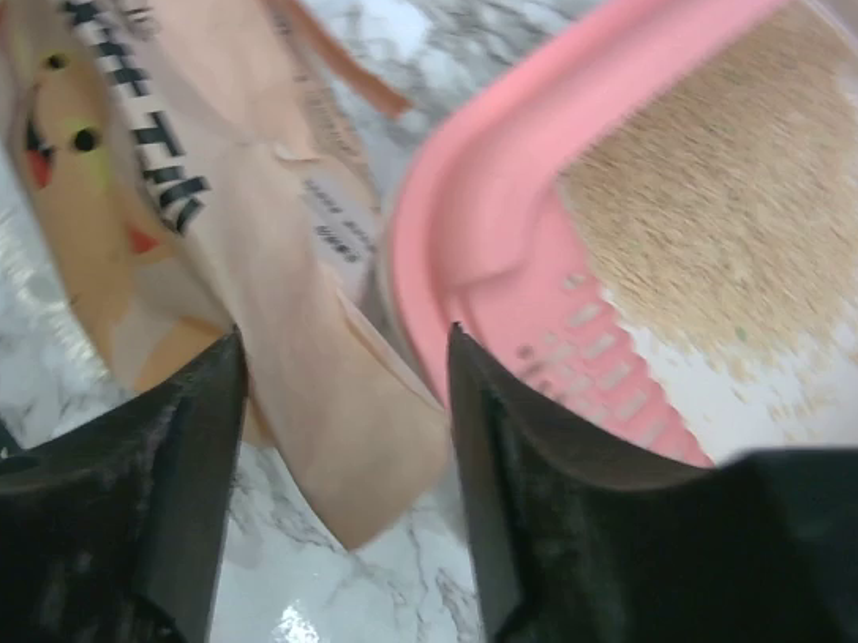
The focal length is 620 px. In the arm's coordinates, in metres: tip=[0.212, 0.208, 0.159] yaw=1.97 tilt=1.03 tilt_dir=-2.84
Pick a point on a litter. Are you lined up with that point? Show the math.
Litter: pixel (724, 201)
Where the gripper would land if lowered vertically: (345, 349)
Error right in the image ~ 0.218 m
Error up in the image ~ 0.079 m
Image right, in the arm's axes = (cos(yaw), sin(yaw)) = (cos(1.97), sin(1.97)) = (-0.389, 0.921)
Image up, in the arm's axes = (-sin(yaw), cos(yaw)) = (-0.921, -0.389)
Move = error right * image right + error up * image up = 0.218 * (-0.389, 0.921) + 0.079 * (-0.921, -0.389) = (-0.158, 0.170) m
Goal = tip + move = (0.212, 0.208) + (-0.158, 0.170) = (0.054, 0.378) m
Length of the move = sqrt((-0.158)**2 + 0.170**2) = 0.232 m
Lined up (within 0.02 m)? 0.232 >= 0.02, so no
